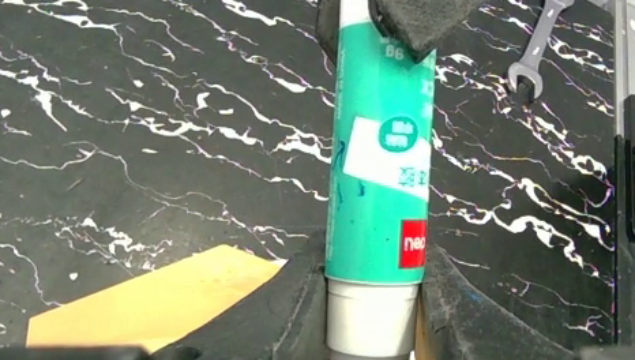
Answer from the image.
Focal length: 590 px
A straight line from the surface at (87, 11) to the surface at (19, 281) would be 22 cm long.
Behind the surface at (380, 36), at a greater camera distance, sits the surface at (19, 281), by 26 cm.
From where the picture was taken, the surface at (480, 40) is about 62 cm away.
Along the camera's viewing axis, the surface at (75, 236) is 40 cm out.
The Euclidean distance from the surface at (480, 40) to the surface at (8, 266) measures 48 cm.
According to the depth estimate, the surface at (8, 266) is 37 cm from the camera.
